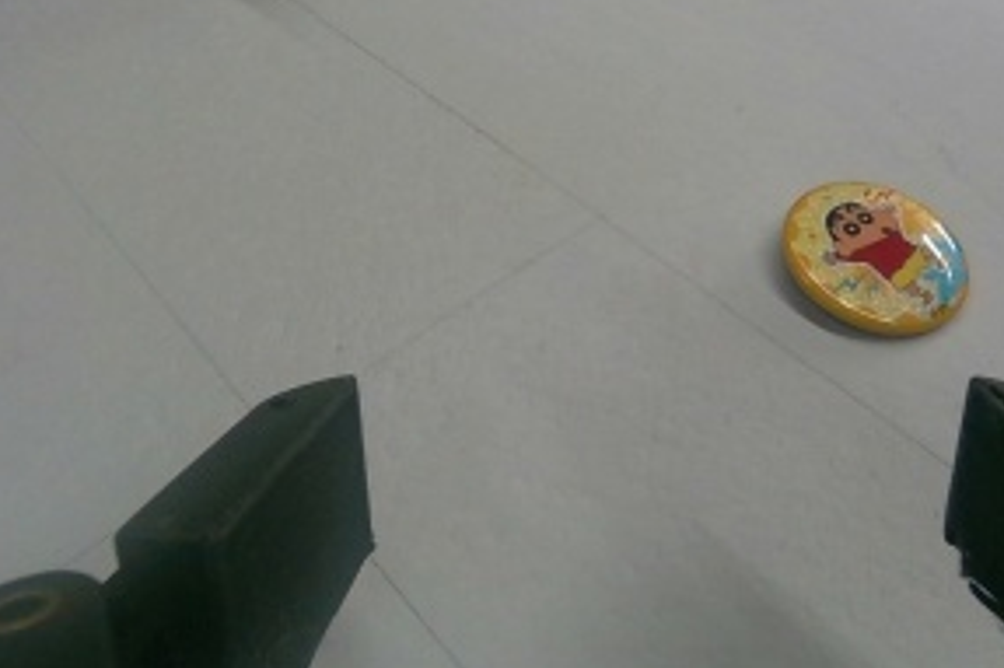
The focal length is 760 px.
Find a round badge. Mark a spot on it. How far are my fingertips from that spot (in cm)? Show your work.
Where the fingertips would meet: at (650, 421), depth ≈ 11.2 cm
Round badge: at (876, 264), depth ≈ 17.2 cm
Forward = object depth - fingertip depth = 17.2 - 11.2 = 6.0 cm
Right of the fingertips ≈ 5.6 cm
Down from the fingertips ≈ -3.2 cm
Total distance = √(forward² + right² + down²) = √(6.0² + 5.6² + (-3.2)²) = 8.8 cm
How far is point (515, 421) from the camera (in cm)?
15.6
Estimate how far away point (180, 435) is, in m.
0.153
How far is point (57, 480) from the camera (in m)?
0.147
